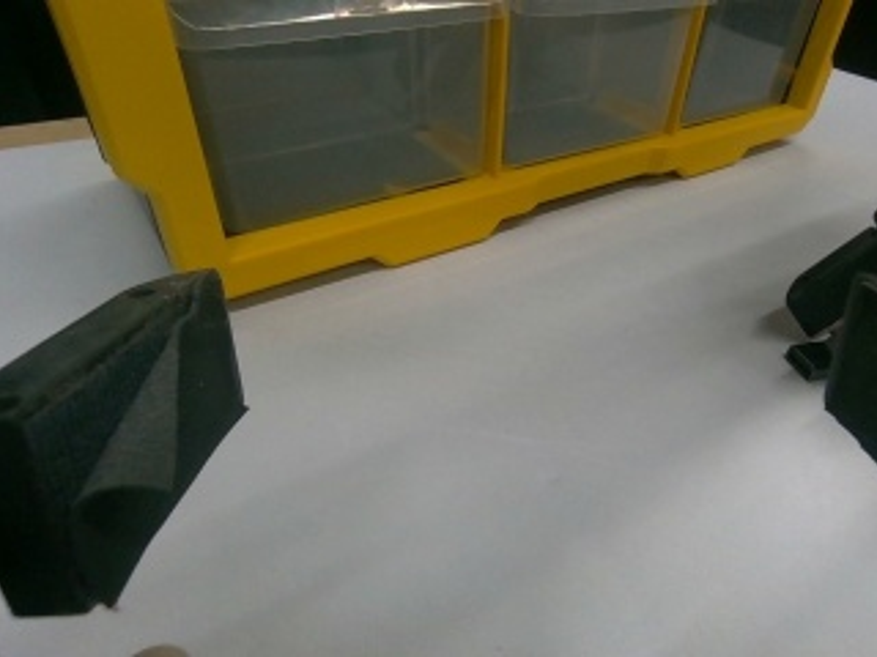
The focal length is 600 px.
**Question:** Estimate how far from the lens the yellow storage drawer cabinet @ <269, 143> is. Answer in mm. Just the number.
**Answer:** 202

